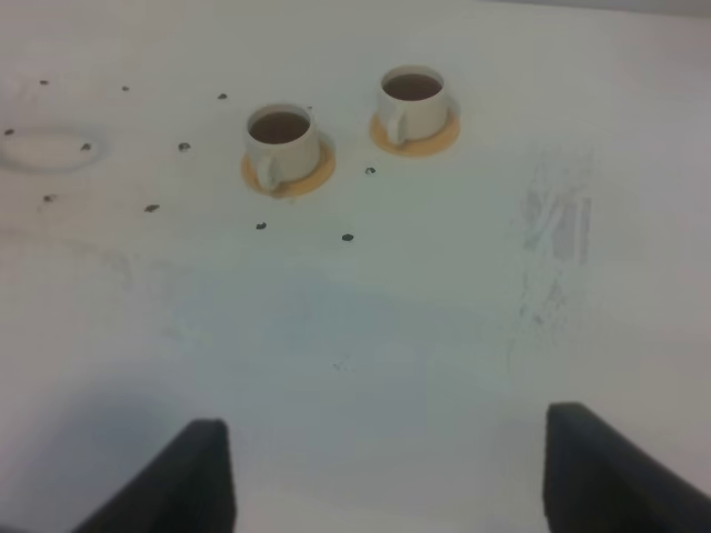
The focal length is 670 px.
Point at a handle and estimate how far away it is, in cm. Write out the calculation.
Pixel: (396, 124)
Edge pixels: (396, 108), (396, 144)
Size in the image = 144 - 108 = 36 px
True size ~ 2.9 cm
Distance = focal length * true size / size in the image = 670 * 2.9 / 36 = 54.0 cm
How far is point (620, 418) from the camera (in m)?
0.374
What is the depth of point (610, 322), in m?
0.417
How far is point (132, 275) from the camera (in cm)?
47.5
